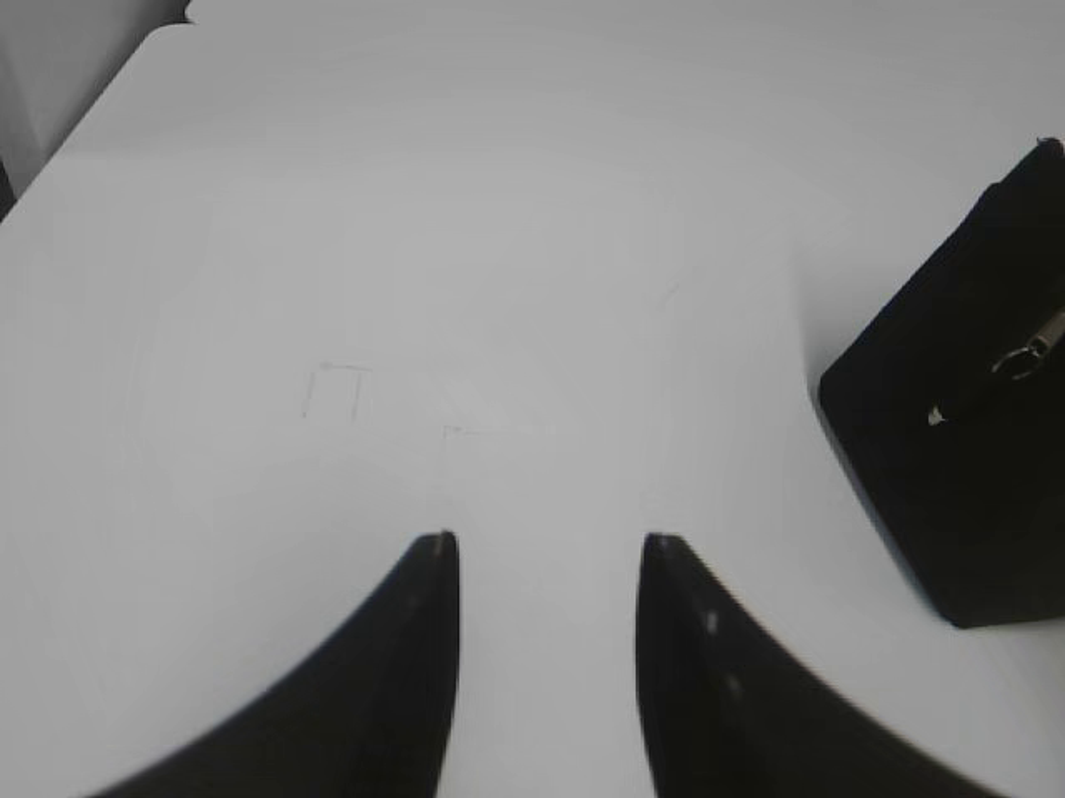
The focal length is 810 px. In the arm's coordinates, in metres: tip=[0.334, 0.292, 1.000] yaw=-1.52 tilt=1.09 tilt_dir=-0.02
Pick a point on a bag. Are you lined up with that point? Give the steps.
Bag: pixel (965, 449)
Where the gripper would land if lowered vertically: below the image
Offset right in the image ≈ 0.173 m
Offset up in the image ≈ 0.126 m
Image right, in the arm's axes = (cos(yaw), sin(yaw)) = (cos(-1.52), sin(-1.52)) = (0.051, -0.999)
Image up, in the arm's axes = (-sin(yaw), cos(yaw)) = (0.999, 0.051)
Move = offset right * image right + offset up * image up = 0.173 * (0.051, -0.999) + 0.126 * (0.999, 0.051) = (0.135, -0.166) m
Goal = tip + move = (0.334, 0.292) + (0.135, -0.166) = (0.469, 0.126) m
Distance to move = sqrt(0.135^2 + (-0.166)^2) = 0.214 m
Lined up (within 0.02 m)? 0.214 >= 0.02, so no
